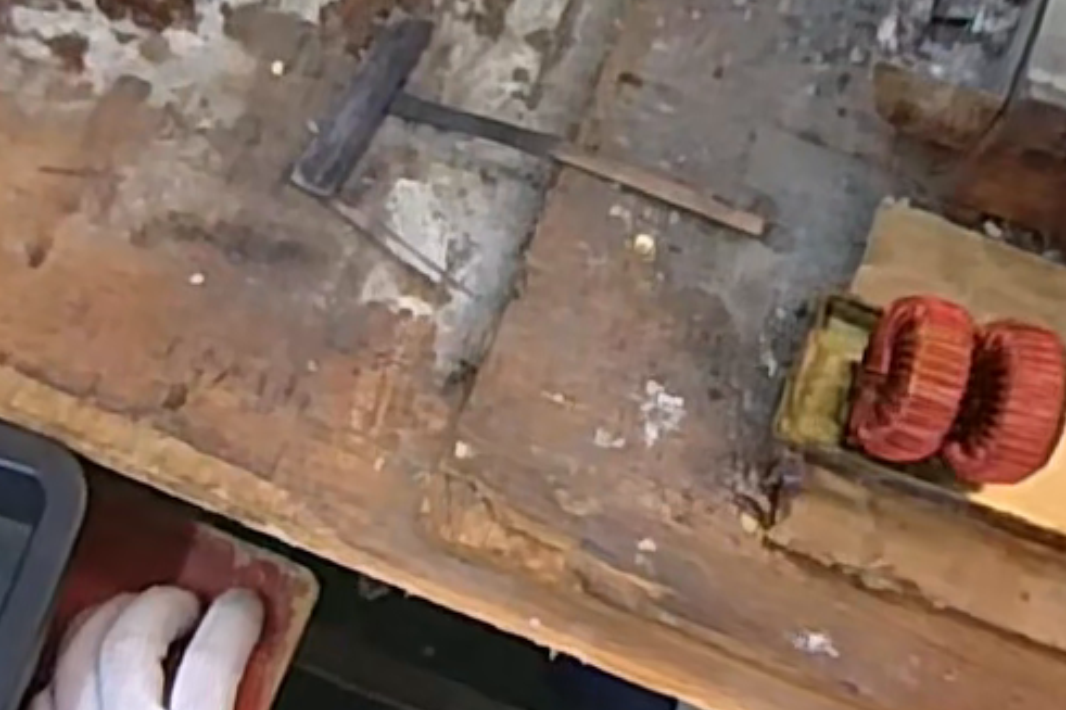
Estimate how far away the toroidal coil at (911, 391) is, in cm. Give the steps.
Endpoints: (943, 297), (887, 464)
True size ≈ 5.9 cm
Apparent size = √((943 - 887)² + (464 - 297)²) = 176 px
Focal length ≈ 1230 px
Depth = focal length × true size / apparent size = 1230 × 5.9 / 176 = 41.2 cm
